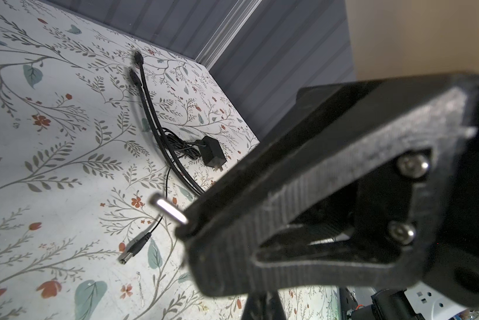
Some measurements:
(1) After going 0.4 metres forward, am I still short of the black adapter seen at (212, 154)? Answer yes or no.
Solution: no
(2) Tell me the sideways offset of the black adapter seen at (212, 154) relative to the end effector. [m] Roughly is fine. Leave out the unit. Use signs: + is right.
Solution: -0.08
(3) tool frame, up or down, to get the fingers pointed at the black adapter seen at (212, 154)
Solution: down
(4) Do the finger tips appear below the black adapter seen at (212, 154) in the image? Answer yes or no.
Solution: yes
